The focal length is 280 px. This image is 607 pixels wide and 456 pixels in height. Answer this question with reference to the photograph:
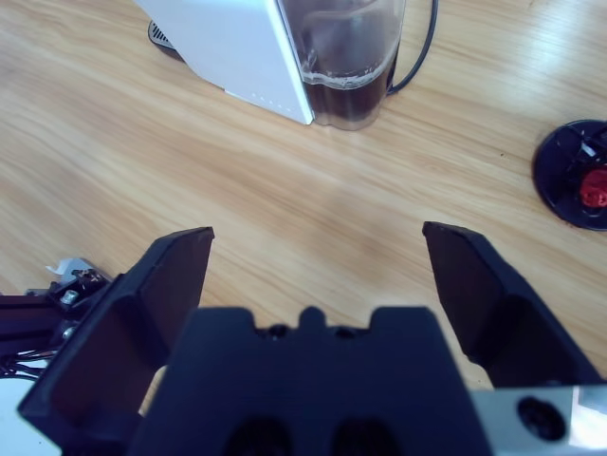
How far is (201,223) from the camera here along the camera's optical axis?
332mm

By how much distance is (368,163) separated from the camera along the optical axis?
307 mm

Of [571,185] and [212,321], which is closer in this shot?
[212,321]

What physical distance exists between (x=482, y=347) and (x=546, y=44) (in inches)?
14.81

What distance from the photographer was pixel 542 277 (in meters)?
0.259

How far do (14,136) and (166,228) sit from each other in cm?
32.6

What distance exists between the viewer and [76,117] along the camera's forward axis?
395mm

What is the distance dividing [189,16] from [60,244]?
324 mm

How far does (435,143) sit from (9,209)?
577 millimetres

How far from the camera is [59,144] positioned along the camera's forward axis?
15.44 inches

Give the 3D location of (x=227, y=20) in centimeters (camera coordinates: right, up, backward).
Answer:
(-6.6, 17.2, -21.7)

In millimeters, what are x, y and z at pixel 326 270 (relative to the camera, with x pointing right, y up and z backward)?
(16, -30, -296)

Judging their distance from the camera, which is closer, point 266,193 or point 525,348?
point 525,348

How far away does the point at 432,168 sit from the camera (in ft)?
0.963

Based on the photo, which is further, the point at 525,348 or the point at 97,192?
the point at 97,192

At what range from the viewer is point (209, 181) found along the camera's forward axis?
0.338m

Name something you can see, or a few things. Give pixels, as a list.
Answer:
- dark water tank (346, 67)

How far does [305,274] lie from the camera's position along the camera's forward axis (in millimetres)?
299
